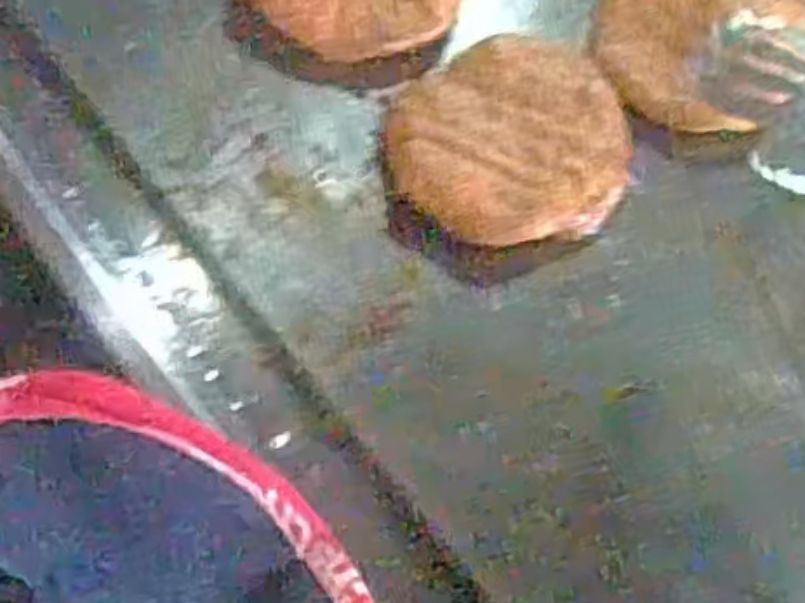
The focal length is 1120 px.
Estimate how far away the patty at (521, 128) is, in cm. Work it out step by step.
Edge pixels: (380, 141), (632, 141)
True span ≈ 10.9 cm
Span in pixels = 632 − 380 = 252 px
Depth = focal length × true span / span in pixels = 1120 × 10.9 / 252 = 48.4 cm
